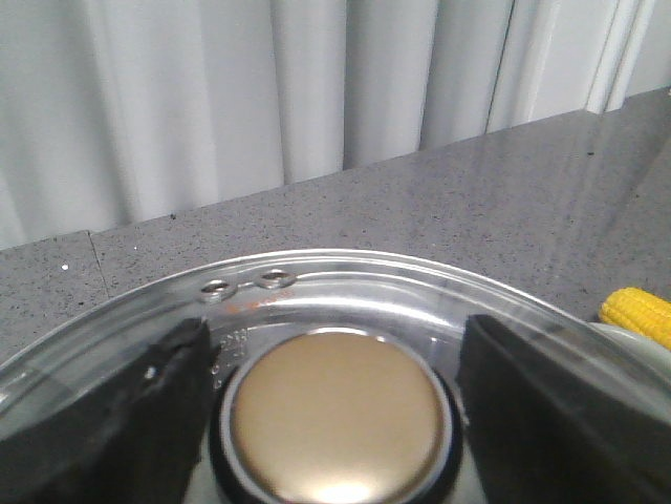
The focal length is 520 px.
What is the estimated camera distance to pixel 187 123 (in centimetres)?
47.1

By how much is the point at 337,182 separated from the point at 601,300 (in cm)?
28.0

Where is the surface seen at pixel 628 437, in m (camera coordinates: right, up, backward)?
(0.037, -0.026, -0.066)

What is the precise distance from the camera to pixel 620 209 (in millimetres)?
534

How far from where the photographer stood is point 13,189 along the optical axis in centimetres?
43.3

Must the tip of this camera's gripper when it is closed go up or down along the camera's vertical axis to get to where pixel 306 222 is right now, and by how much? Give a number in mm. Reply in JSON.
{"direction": "up", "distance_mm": 42}

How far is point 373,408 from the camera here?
0.291ft

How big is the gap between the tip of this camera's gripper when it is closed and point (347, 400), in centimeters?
2.7

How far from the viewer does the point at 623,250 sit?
0.474 meters

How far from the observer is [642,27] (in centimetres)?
71.0

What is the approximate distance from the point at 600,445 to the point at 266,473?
0.047 meters

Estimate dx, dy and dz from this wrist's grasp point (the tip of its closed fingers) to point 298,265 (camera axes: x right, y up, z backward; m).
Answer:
(-0.016, 0.018, -0.108)

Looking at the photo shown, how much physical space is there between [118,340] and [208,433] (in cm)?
10.2

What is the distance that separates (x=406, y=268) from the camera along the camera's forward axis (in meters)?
0.222

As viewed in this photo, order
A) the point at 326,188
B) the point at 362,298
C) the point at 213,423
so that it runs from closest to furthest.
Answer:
the point at 213,423, the point at 362,298, the point at 326,188

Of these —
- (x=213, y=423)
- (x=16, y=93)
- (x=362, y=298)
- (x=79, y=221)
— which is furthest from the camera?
(x=79, y=221)

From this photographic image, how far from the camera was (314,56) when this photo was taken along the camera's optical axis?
1.674 ft

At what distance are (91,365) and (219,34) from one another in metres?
0.326

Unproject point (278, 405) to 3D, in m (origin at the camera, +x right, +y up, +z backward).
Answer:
(-0.010, -0.030, -0.089)

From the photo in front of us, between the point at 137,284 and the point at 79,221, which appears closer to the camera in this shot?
the point at 137,284

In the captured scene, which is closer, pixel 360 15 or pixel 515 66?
pixel 360 15

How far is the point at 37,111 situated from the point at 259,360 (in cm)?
40.3

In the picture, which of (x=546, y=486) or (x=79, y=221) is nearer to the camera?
(x=546, y=486)

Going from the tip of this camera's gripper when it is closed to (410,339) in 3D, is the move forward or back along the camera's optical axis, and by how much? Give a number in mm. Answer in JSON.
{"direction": "forward", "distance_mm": 100}

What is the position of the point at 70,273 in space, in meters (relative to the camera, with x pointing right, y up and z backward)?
(-0.215, -0.034, -0.423)

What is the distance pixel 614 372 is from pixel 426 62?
472 millimetres

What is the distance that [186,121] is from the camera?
1.544ft
